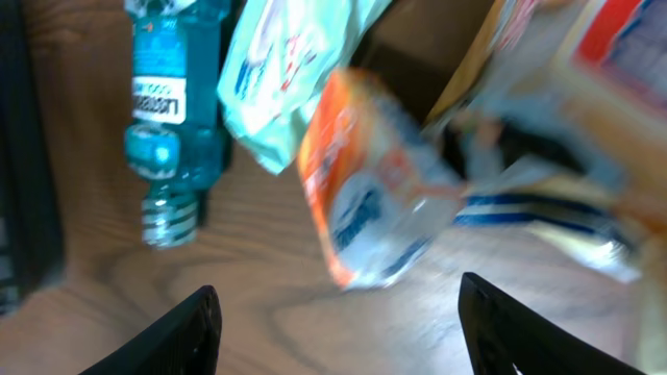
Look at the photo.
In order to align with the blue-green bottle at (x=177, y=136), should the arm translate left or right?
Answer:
Left.
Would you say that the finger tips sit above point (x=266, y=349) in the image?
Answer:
Yes.
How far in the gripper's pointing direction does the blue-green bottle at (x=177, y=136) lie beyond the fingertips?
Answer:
10.9 centimetres.
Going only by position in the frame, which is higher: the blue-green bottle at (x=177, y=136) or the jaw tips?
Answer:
The blue-green bottle at (x=177, y=136).
